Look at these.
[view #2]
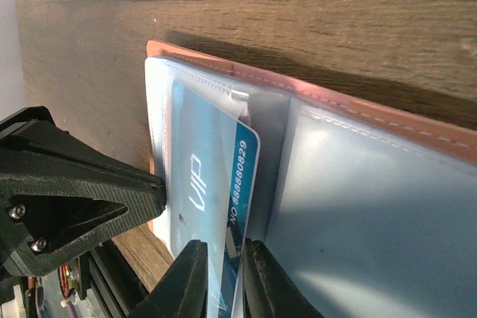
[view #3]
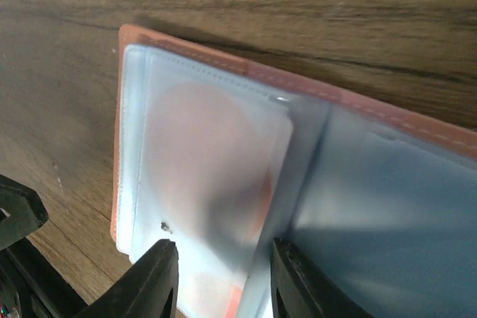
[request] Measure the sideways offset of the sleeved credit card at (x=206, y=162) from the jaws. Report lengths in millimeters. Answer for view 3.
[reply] Left by 6 millimeters.
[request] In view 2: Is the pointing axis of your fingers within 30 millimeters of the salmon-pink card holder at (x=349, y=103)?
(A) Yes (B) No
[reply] (B)
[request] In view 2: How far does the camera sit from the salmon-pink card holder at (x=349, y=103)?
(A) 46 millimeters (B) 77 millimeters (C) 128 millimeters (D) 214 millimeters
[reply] (B)
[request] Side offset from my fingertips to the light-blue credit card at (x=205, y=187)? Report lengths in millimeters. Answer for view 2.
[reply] Left by 7 millimeters.
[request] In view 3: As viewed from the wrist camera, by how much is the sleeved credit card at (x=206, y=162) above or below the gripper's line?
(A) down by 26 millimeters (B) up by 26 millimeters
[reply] (B)
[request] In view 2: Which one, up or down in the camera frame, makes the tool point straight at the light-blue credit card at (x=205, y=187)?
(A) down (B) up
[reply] (B)
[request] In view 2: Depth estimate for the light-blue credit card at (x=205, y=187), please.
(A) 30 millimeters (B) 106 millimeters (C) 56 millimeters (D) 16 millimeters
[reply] (B)
